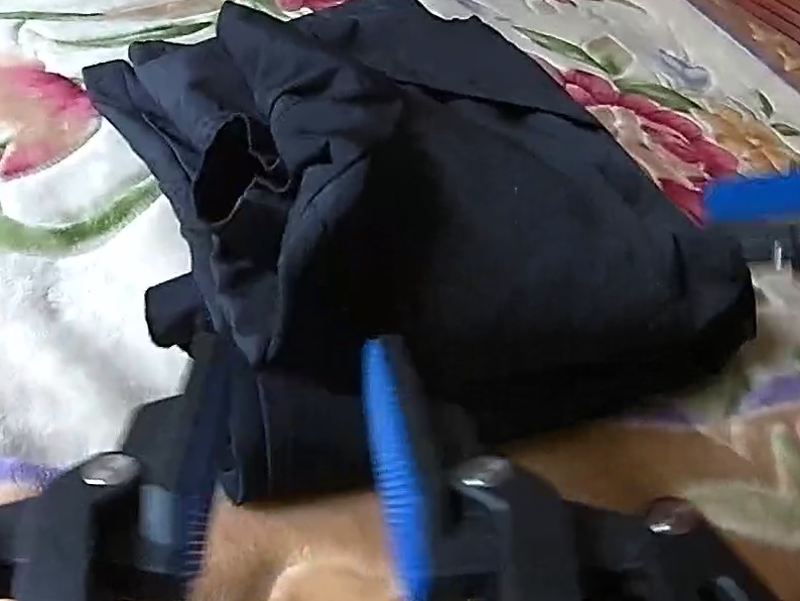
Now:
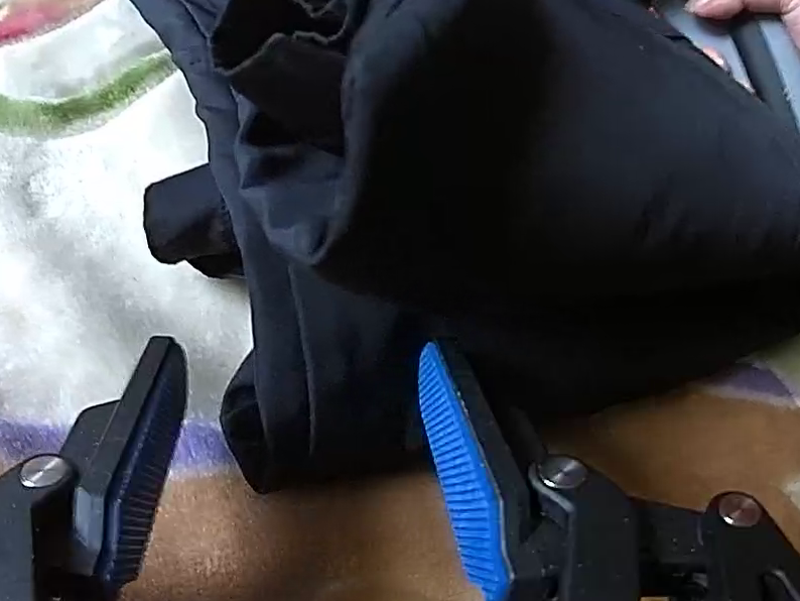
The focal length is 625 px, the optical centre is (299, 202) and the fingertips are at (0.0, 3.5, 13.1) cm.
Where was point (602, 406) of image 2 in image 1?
[525, 433]
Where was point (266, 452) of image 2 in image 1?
[239, 478]
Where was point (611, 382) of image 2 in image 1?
[527, 417]
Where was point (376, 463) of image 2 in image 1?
[331, 485]
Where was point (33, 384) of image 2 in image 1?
[69, 441]
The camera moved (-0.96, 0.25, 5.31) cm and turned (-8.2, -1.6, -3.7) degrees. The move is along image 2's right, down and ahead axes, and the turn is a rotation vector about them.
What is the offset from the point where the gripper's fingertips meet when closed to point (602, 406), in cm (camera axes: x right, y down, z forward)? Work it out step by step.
In image 1: (525, 433)
Lens distortion: too large to triangulate
Depth ≈ 13.9 cm
Right of the camera ≈ 7.7 cm
Down from the camera ≈ 5.2 cm
From the fingertips = (right, down, depth) − fingertips = (7.7, 5.2, 13.9) − (0.0, 3.5, 13.1) = (7.7, 1.7, 0.8) cm
Between the fingers? no
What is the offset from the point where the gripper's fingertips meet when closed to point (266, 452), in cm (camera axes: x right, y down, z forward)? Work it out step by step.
In image 1: (239, 478)
Lens distortion: too large to triangulate
Depth ≈ 11.1 cm
Right of the camera ≈ -0.6 cm
Down from the camera ≈ 4.7 cm
From the fingertips = (right, down, depth) − fingertips = (-0.6, 4.7, 11.1) − (0.0, 3.5, 13.1) = (-0.6, 1.2, -2.0) cm
Between the fingers? yes
